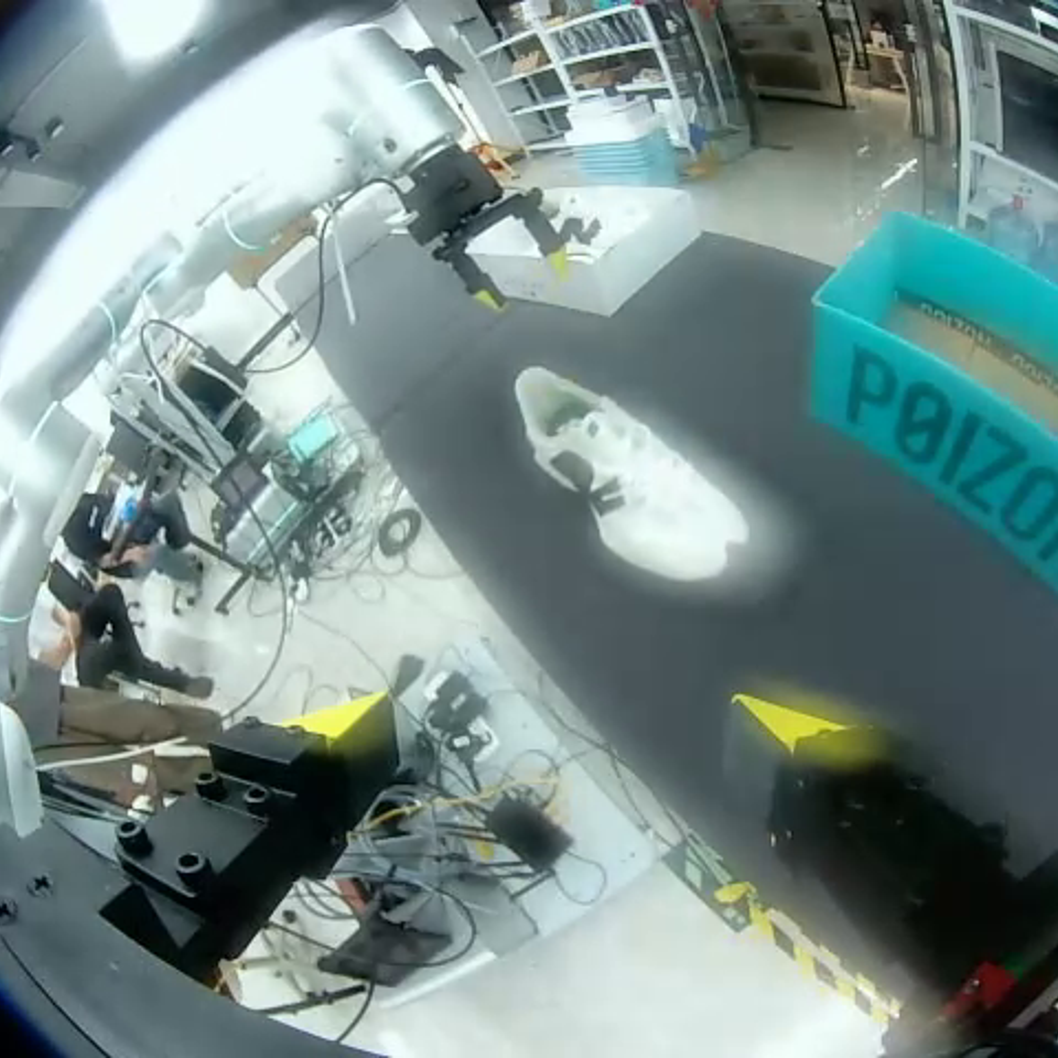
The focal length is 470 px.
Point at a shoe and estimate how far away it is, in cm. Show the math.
Location: (640, 472)
Edges: (590, 505), (657, 434)
Size in the image = √((657 - 590)² + (505 - 434)²) = 98 px
True size ≈ 9.5 cm
Depth = focal length × true size / size in the image = 470 × 9.5 / 98 = 45.6 cm
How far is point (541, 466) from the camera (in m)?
0.57
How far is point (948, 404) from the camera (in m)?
0.28
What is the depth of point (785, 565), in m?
0.40
